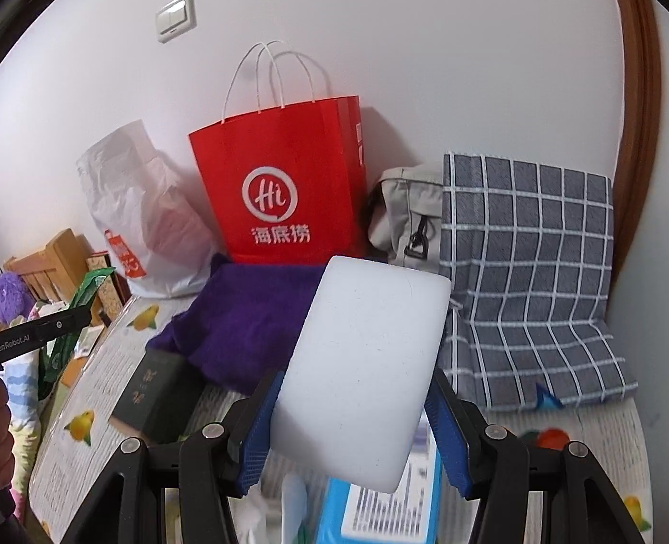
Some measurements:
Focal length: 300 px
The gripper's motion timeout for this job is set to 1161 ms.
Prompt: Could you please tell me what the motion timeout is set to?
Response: 1161 ms.

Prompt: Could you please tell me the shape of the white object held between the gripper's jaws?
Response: It is a rectangular block with rounded corners.

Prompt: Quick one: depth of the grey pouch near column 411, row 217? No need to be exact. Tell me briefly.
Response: Looks like 386 millimeters.

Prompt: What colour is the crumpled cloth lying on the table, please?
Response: Dark purple.

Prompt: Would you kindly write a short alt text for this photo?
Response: A robot gripper holds a plain white object above a cluttered table with bags, folded cloth and boxes against a wall.

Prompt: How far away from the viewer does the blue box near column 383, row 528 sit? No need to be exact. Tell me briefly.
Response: About 149 millimeters from the camera.

